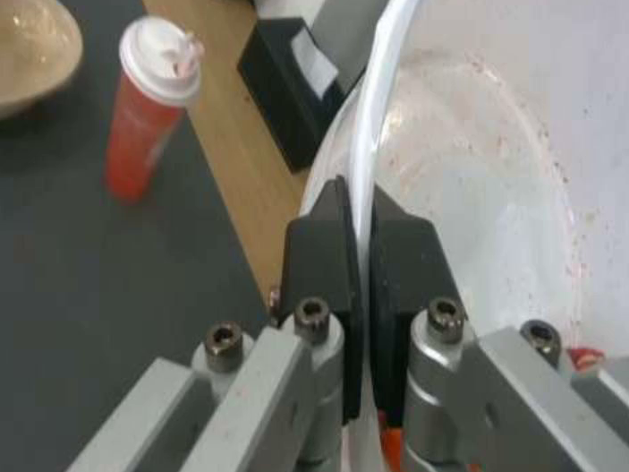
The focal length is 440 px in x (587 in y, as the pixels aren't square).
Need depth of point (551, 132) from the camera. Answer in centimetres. 21.2 centimetres
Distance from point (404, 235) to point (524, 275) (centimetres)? 13.8 centimetres
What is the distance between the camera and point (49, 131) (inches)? 22.6 inches
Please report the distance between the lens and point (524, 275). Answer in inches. 8.5 inches
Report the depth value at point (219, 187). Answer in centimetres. 69.8 centimetres
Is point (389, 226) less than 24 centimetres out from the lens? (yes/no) yes
